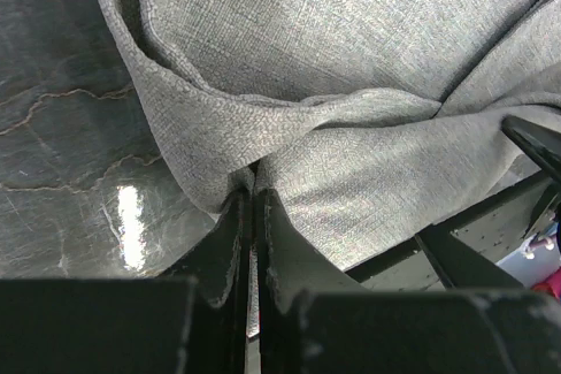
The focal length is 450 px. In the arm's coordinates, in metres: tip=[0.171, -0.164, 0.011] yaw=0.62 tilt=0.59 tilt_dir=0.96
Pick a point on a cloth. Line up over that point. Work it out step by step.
Cloth: at (339, 25)
Spot straight below the gripper: (245, 186)
Error right in the image: about 0.032 m
Error up in the image: about 0.051 m
Image right, in the arm's axes = (cos(yaw), sin(yaw)) = (cos(0.62), sin(0.62)) = (0.814, 0.581)
Image up, in the arm's axes = (-sin(yaw), cos(yaw)) = (-0.581, 0.814)
Move = error right * image right + error up * image up = 0.032 * (0.814, 0.581) + 0.051 * (-0.581, 0.814) = (-0.004, 0.060) m
Target = tip + move = (0.171, -0.164) + (-0.004, 0.060) = (0.167, -0.104) m
Length of the move = sqrt((-0.004)^2 + 0.060^2) = 0.060 m
Lined up to begin with (within 0.02 m)? 0.060 >= 0.02, so no
